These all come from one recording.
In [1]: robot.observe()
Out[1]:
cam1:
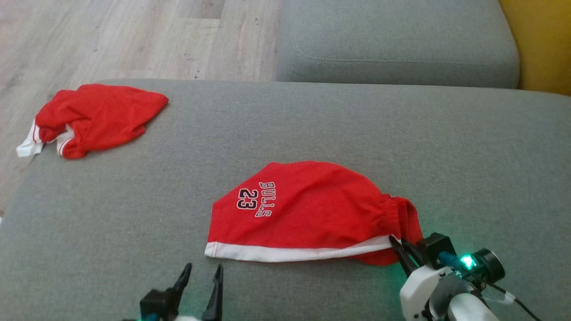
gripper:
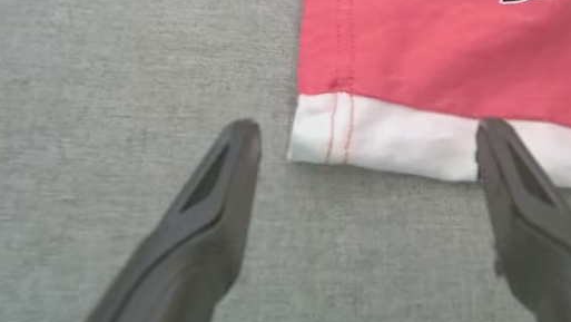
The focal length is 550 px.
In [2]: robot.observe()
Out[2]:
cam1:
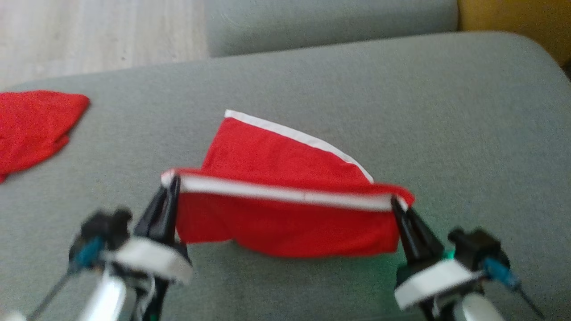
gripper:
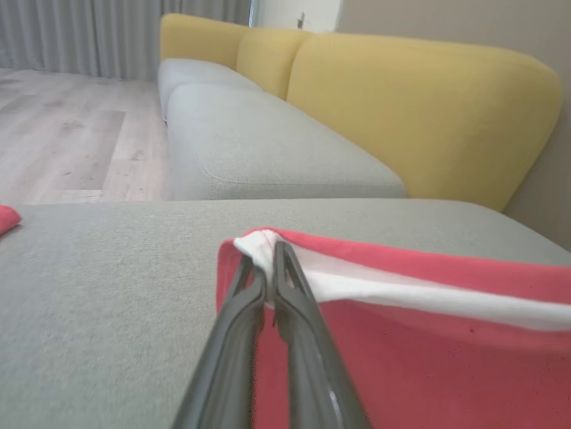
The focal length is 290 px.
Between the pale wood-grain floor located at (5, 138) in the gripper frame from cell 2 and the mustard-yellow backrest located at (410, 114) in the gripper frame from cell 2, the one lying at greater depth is the pale wood-grain floor.
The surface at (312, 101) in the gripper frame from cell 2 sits 135.7 cm from the camera.
